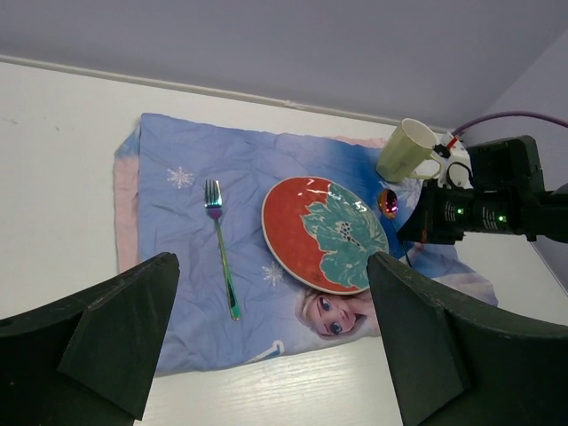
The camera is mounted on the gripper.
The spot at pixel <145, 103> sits 59.4 centimeters from the camera.
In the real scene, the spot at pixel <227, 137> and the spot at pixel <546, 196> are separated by 46.8 centimeters, point to point.
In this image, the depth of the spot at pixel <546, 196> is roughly 39.7 centimeters.
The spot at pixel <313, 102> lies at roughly 78.2 centimeters from the camera.
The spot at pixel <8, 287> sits 35.8 centimeters from the camera.
